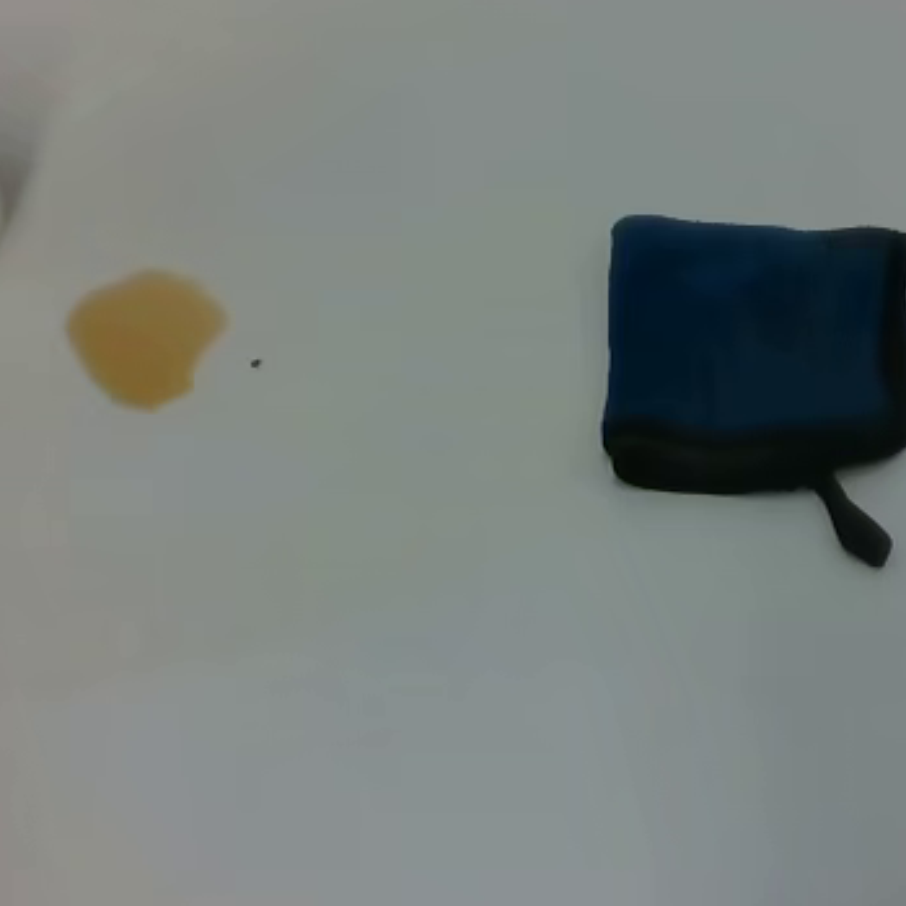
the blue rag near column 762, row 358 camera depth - 57 centimetres.
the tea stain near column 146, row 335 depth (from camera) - 61 centimetres.
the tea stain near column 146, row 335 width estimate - 6 centimetres.
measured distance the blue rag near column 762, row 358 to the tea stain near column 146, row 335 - 24 centimetres.
